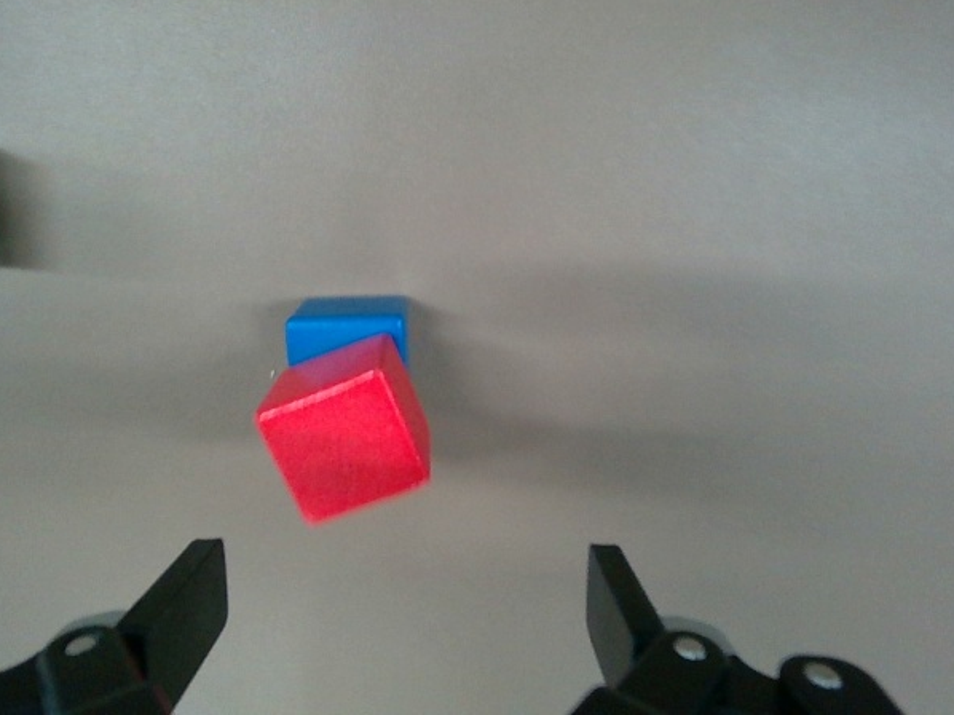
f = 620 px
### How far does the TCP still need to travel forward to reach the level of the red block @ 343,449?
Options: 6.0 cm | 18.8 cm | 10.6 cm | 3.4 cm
6.0 cm

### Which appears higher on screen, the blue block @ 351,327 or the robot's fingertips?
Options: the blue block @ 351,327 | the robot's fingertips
the blue block @ 351,327

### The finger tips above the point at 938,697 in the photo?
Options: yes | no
yes

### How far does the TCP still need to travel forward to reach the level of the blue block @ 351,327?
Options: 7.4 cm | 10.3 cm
10.3 cm

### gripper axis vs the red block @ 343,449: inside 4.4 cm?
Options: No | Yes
Yes

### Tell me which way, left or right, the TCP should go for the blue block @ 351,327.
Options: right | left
left

